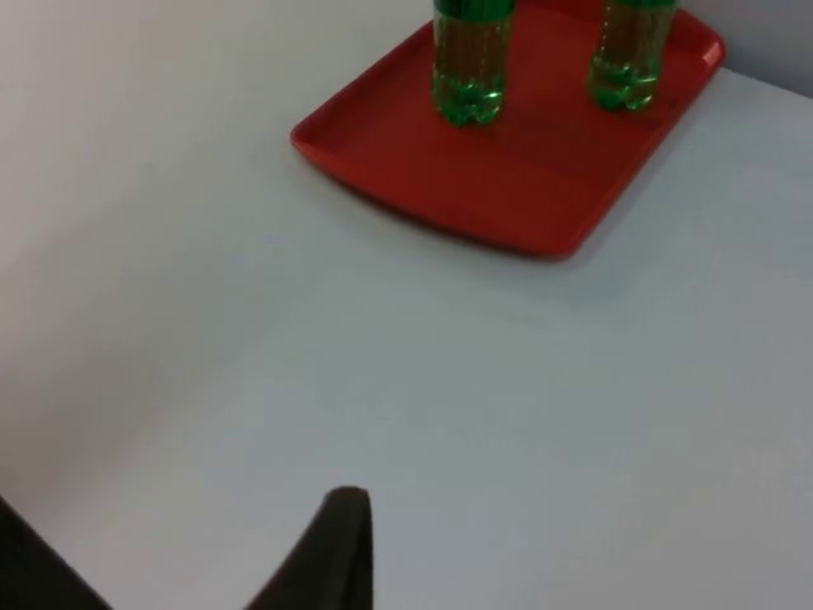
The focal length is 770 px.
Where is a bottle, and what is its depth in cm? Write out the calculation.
Pixel: (473, 28)
Edges: (434, 61), (505, 63)
Span in the image = sqrt((505 - 434)^2 + (63 - 61)^2) = 71 px
Actual span: about 5.7 cm
Distance = focal length * actual span / span in the image = 770 * 5.7 / 71 = 61.8 cm
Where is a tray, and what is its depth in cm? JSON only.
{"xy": [526, 183], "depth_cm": 60.6}
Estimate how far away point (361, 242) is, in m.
0.566
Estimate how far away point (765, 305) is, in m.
0.523
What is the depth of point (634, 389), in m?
0.478
